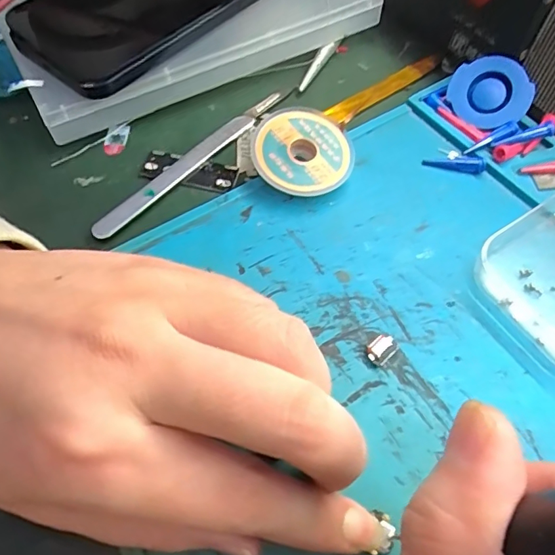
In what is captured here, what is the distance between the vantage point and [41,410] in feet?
0.36

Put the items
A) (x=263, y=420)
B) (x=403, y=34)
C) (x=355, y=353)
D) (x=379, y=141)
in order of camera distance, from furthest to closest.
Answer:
(x=403, y=34), (x=379, y=141), (x=355, y=353), (x=263, y=420)

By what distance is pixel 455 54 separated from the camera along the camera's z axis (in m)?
0.26

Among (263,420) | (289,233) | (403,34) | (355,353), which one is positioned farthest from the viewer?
(403,34)

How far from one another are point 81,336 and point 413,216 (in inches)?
5.89

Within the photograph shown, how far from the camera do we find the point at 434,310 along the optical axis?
0.19m

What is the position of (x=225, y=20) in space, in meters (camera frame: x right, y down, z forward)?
(-0.026, -0.130, 0.248)

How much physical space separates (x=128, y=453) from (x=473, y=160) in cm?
19.2

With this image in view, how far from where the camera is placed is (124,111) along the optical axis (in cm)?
23.5

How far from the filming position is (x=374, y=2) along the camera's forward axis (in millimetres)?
262

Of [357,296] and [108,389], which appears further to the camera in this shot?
[357,296]

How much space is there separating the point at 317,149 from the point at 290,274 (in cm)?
6.0

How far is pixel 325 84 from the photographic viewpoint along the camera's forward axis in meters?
0.26

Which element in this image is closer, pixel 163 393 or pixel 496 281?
pixel 163 393

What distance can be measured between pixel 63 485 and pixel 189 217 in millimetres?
126

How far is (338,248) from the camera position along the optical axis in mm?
205

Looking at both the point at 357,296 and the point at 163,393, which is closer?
the point at 163,393

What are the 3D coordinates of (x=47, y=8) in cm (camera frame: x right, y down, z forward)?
(-16.6, -19.4, 35.4)

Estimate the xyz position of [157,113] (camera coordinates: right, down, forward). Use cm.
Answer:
(-6.1, -8.3, 24.8)

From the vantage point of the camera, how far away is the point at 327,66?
0.882ft

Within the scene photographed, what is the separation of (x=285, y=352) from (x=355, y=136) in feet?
0.49

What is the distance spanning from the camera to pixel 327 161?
217 millimetres

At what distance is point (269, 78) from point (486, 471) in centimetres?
22.2
